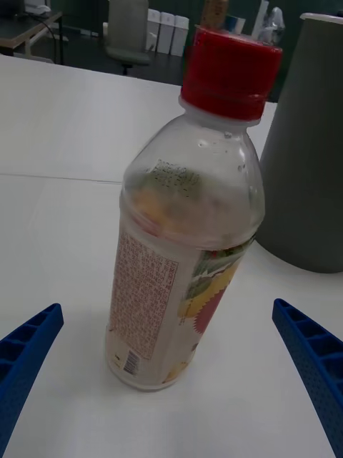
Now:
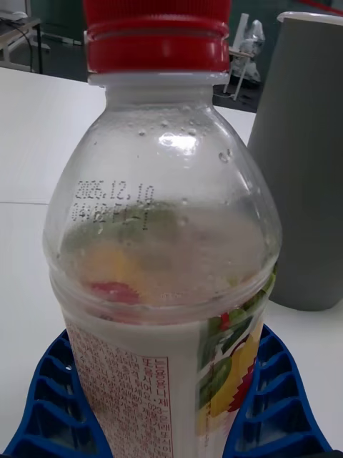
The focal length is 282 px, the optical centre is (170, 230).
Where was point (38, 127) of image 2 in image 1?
[78, 115]
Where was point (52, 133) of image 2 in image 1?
[91, 120]
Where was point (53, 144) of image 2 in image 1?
[93, 130]
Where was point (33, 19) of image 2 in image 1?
[55, 13]
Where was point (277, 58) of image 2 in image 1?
[299, 52]
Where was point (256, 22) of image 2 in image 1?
[276, 9]
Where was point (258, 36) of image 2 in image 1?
[278, 24]
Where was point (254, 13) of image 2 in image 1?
[275, 0]
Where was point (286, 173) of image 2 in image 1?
[304, 149]
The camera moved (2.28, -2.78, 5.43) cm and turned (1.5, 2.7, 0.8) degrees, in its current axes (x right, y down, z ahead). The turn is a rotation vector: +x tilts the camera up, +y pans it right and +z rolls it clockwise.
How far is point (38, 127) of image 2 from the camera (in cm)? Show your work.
Match in image 1: (78, 115)
Lens distortion: small
Corrected for the turn = (78, 115) rotated by (-1.5, -2.7, -0.8) degrees = (63, 123)
Parallax in x = 63 - 38 = 25 px
Pixels from centre = 63 - 170 = -107 px
Depth = (focal length × move right - pixels from centre × move ahead) / parallax = (282 × 2.28 - (-107) × 5.43) / 25 = (642.96 - (-581.01)) / 25 = 1223.97 / 25 = 49.0 cm
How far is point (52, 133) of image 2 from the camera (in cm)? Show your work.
Match in image 1: (91, 120)
Lens distortion: small
Corrected for the turn = (91, 120) rotated by (-1.5, -2.7, -0.8) degrees = (76, 128)
Parallax in x = 76 - 52 = 24 px
Pixels from centre = 76 - 170 = -94 px
Depth = (focal length × move right - pixels from centre × move ahead) / parallax = (282 × 2.28 - (-94) × 5.43) / 24 = (642.96 - (-510.42)) / 24 = 1153.38 / 24 = 48.1 cm
